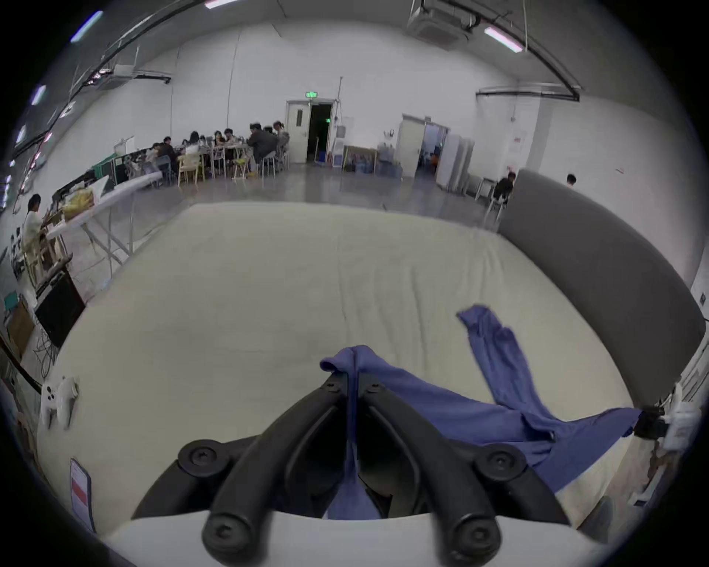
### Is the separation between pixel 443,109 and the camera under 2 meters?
nope

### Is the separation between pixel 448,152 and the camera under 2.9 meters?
nope

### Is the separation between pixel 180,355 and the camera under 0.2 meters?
nope

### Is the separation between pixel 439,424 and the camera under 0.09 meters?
nope

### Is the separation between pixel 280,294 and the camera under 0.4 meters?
nope

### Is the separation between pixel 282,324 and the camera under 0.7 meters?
yep

